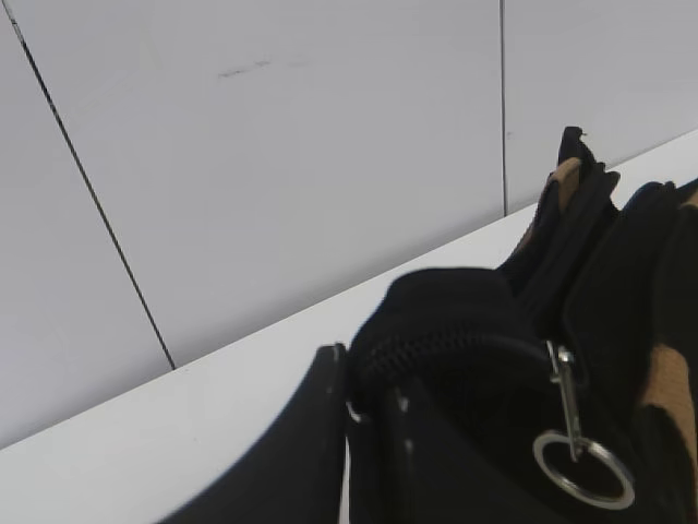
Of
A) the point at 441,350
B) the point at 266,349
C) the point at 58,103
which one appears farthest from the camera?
the point at 266,349

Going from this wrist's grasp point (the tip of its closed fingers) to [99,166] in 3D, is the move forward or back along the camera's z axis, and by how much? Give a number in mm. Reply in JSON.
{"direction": "forward", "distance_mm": 266}

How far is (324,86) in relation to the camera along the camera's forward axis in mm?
440

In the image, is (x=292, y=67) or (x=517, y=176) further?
(x=517, y=176)

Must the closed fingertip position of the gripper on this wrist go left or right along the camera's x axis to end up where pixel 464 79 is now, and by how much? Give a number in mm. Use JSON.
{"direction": "right", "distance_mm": 104}

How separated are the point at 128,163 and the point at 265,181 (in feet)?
0.356

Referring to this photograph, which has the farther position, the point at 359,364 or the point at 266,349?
the point at 266,349

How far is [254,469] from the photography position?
7.3 centimetres

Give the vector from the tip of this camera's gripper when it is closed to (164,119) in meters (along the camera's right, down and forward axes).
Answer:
(-0.137, -0.122, 0.272)

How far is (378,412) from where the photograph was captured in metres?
0.094

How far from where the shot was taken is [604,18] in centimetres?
54.6

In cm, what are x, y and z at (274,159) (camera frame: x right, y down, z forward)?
(-6.2, -7.0, 44.8)

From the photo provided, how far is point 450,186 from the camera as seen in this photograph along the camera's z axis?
553 millimetres

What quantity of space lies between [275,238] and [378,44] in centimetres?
18.8

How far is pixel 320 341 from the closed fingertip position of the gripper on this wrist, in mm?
358

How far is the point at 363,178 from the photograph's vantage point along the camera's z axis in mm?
498

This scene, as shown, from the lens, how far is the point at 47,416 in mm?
450

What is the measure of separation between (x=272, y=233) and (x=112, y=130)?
15.5 cm

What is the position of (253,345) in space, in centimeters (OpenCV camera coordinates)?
(-8.6, 9.1, 48.1)

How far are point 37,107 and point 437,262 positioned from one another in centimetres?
36.8

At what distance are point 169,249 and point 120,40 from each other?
0.527 feet

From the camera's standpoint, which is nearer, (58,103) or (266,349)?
(58,103)

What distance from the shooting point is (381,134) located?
1.595 feet

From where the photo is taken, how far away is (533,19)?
50.6 cm

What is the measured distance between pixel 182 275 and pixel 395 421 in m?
0.398

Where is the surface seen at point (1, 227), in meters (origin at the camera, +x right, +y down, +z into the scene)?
(-0.240, -0.011, 0.374)

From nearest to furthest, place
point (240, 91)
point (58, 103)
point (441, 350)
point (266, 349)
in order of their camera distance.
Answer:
1. point (441, 350)
2. point (58, 103)
3. point (240, 91)
4. point (266, 349)
